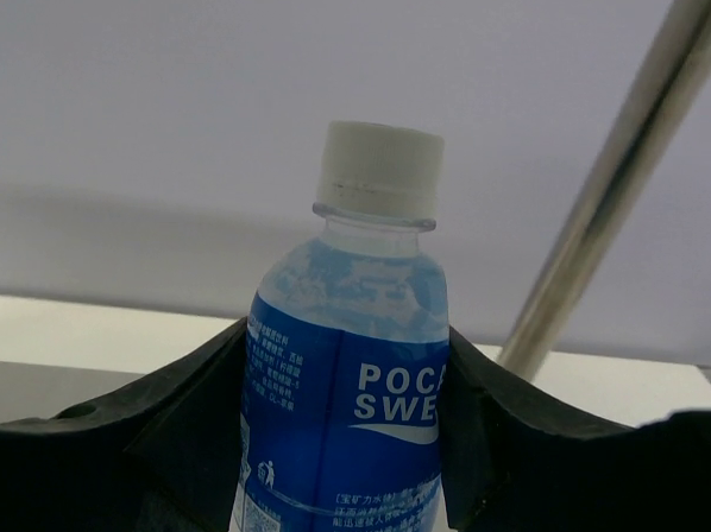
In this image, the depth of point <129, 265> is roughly 41.1 cm.
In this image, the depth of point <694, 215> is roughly 40.8 cm.
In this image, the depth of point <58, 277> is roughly 41.4 cm.
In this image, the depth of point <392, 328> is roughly 10.5 cm.
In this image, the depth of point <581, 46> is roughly 32.3 cm.
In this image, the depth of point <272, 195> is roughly 38.0 cm.
